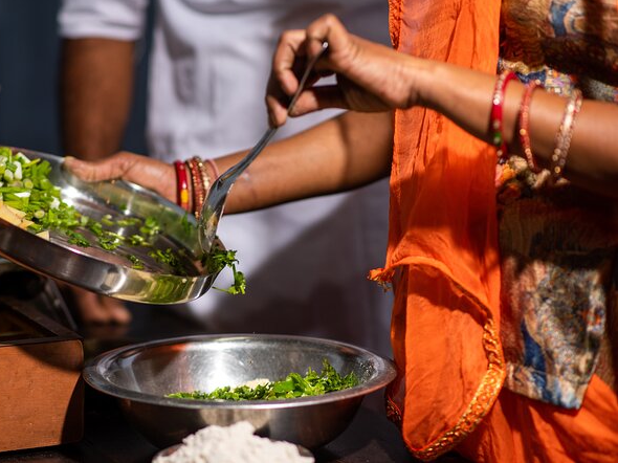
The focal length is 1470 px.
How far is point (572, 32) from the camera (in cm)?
118.1
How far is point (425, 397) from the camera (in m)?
1.224
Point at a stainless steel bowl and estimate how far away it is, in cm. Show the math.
Pixel: (234, 368)
Edges: (85, 378), (391, 380)
Span in the image = √((391 − 85)² + (380 − 378)²) = 306 px
Actual span ≈ 26.1 cm
Distance = focal length × actual span ÷ span in the image = 1470 × 26.1 ÷ 306 = 125.4 cm
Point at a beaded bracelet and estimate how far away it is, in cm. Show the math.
Pixel: (565, 134)
Edges: (553, 178), (577, 89)
Span in the image = √((577 − 553)² + (178 − 89)²) = 92 px
Actual span ≈ 7.1 cm
Distance = focal length × actual span ÷ span in the image = 1470 × 7.1 ÷ 92 = 113.4 cm
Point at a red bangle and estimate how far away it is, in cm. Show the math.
Pixel: (527, 125)
Edges: (527, 85), (530, 170)
Span in the image = √((530 − 527)² + (170 − 85)²) = 85 px
Actual span ≈ 6.5 cm
Distance = focal length × actual span ÷ span in the image = 1470 × 6.5 ÷ 85 = 112.4 cm
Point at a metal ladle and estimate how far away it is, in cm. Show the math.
Pixel: (236, 171)
Edges: (200, 246), (326, 43)
Span in the image = √((326 − 200)² + (246 − 43)²) = 239 px
Actual span ≈ 21.7 cm
Distance = focal length × actual span ÷ span in the image = 1470 × 21.7 ÷ 239 = 133.5 cm
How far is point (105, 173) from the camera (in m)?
1.473
